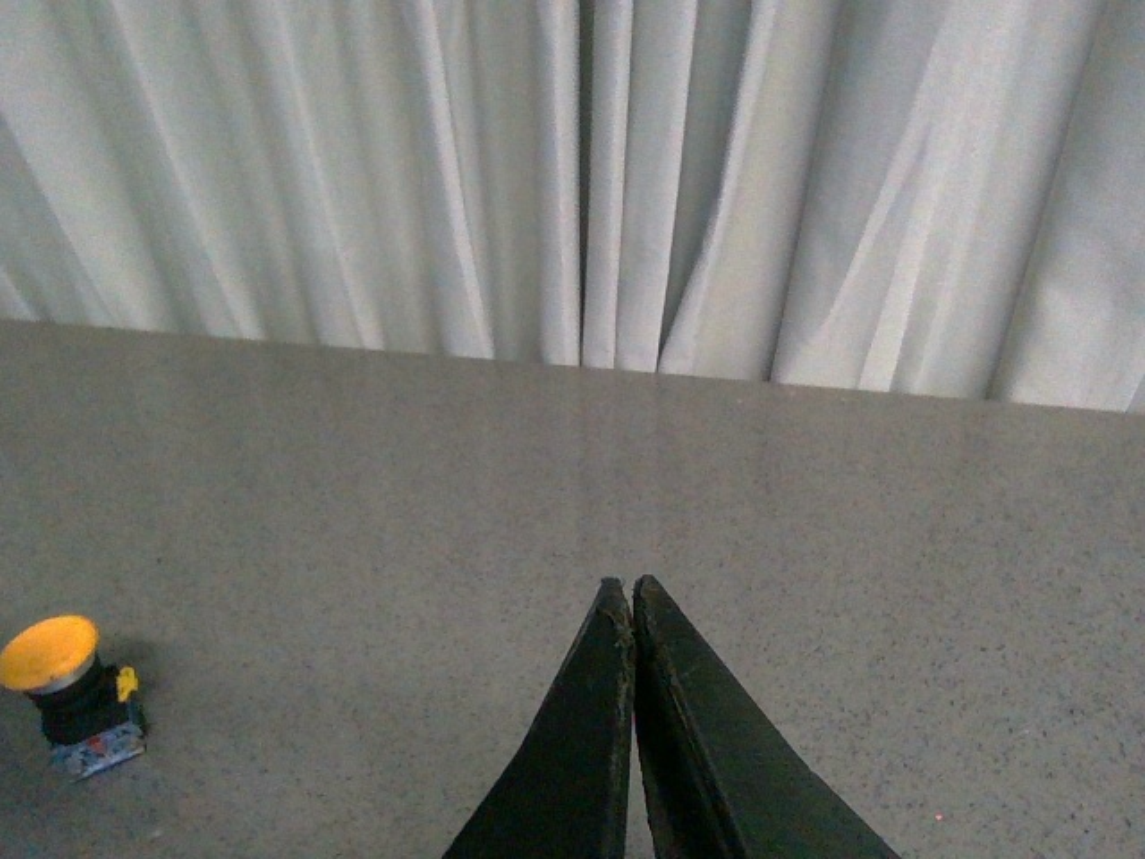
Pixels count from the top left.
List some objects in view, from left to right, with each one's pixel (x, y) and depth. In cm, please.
- orange and black object: [92, 720], 32.2 cm
- white curtain: [907, 195], 51.0 cm

